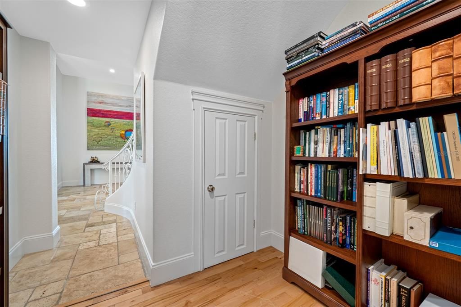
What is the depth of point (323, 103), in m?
1.601
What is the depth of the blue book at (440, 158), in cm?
98.5
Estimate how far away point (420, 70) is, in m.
1.012
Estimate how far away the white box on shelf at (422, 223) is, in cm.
105.7
